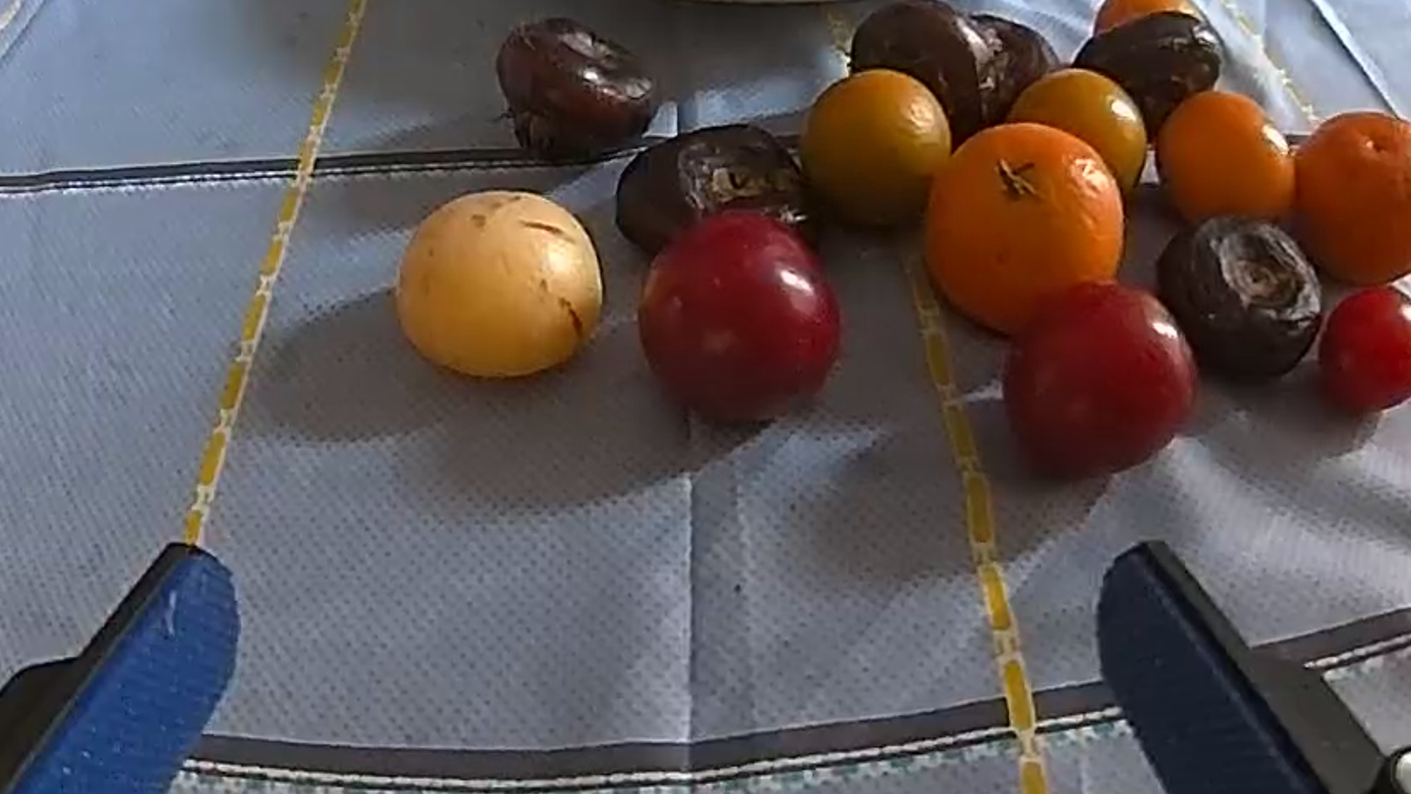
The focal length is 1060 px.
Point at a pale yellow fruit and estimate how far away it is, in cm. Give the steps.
Position in the image: (503, 283)
Endpoints: (395, 284), (601, 284)
Apparent span = 601 − 395 = 206 px
Actual span ≈ 4.3 cm
Depth = focal length × actual span ÷ apparent span = 1060 × 4.3 ÷ 206 = 22.1 cm
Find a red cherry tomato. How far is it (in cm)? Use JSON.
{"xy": [1377, 344], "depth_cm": 19.8}
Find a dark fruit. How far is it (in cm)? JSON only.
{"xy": [1235, 283], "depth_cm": 21.5}
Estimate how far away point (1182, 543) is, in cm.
18.7
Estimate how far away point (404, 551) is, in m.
0.194
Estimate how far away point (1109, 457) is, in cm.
18.7
